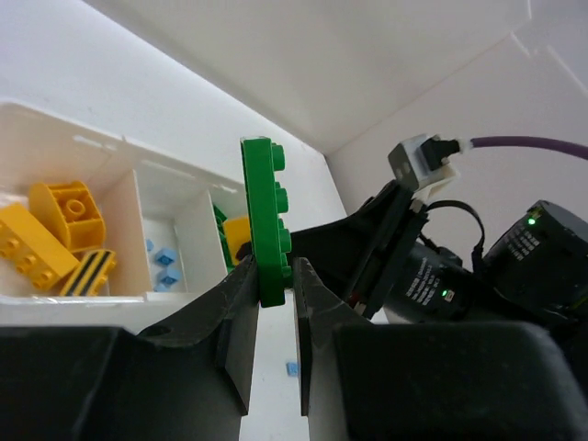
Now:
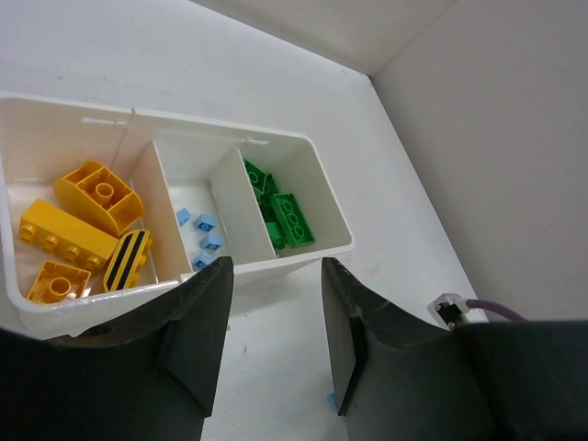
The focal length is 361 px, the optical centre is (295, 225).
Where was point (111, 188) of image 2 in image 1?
[82, 207]
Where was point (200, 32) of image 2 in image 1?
[182, 89]
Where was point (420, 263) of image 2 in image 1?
hidden
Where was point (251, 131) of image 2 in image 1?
[224, 178]
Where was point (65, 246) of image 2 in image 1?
[24, 253]
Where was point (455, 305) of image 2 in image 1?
hidden
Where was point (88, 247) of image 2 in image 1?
[46, 259]
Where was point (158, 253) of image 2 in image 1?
[117, 277]
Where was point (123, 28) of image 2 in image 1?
[114, 70]
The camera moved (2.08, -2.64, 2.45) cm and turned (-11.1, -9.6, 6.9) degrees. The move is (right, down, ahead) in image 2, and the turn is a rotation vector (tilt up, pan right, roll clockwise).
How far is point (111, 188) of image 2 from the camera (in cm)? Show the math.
In image 1: (82, 207)
Lens distortion: small
With the camera's turn undone = (82, 207) rotated by (11.1, 9.6, -6.9) degrees = (149, 161)
Shift in x = 149 - 111 = 38 px
Pixels from centre = 149 - 295 = -146 px
Depth = (focal length × move right - pixels from centre × move ahead) / shift = (361 × 2.08 - (-146) × 2.45) / 38 = (750.88 - (-357.7)) / 38 = 1108.58 / 38 = 29.2 cm
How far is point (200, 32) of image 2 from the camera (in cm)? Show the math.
In image 1: (182, 89)
Lens distortion: small
With the camera's turn undone = (182, 89) rotated by (11.1, 9.6, -6.9) degrees = (218, 22)
Shift in x = 218 - 200 = 18 px
Pixels from centre = 218 - 295 = -77 px
Depth = (focal length × move right - pixels from centre × move ahead) / shift = (361 × 2.08 - (-77) × 2.45) / 18 = (750.88 - (-188.65)) / 18 = 939.53 / 18 = 52.2 cm
